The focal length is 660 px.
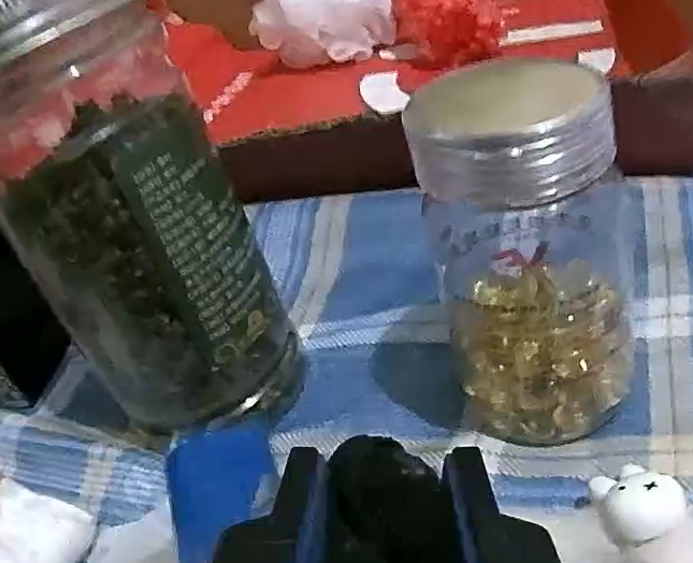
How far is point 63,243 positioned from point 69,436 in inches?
3.09

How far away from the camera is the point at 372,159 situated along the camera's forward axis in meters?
0.231

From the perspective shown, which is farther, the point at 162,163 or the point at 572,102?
the point at 162,163

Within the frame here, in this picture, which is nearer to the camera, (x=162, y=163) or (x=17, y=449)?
(x=162, y=163)

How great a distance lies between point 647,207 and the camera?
0.197 metres

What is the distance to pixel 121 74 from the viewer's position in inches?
5.02

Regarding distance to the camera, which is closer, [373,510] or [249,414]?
[373,510]

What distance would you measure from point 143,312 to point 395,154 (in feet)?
0.371

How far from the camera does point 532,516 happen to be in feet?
0.425

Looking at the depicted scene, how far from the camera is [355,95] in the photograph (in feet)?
1.128

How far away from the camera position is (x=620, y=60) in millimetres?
301

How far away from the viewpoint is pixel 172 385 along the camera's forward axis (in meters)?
0.161

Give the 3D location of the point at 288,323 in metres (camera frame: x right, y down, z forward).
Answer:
(-0.016, 0.012, 0.184)

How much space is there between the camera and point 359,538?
110 mm

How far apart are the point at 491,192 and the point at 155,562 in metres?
0.112

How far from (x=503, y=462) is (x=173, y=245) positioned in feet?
0.293

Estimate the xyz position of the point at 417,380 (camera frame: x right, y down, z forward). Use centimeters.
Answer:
(1.9, 2.6, 17.4)
